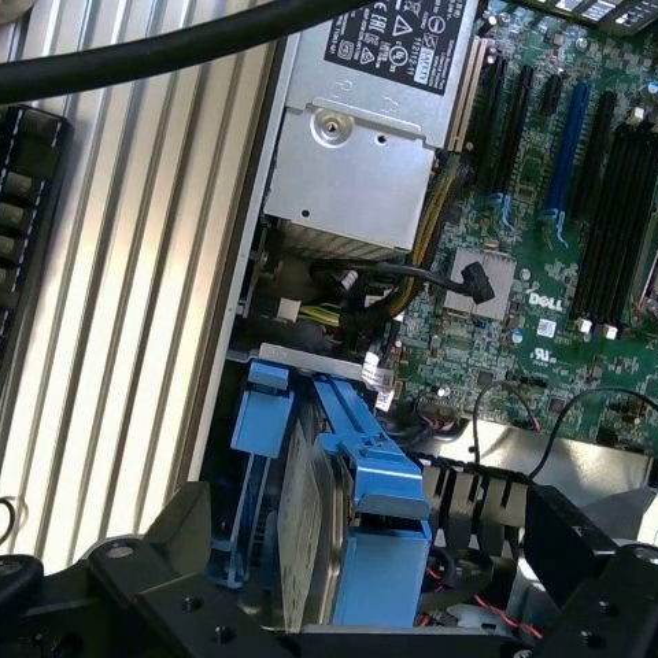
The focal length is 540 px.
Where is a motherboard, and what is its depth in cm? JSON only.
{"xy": [618, 302], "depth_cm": 39.0}
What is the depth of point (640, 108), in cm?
36.9
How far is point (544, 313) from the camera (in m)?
0.389
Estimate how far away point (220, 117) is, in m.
0.372
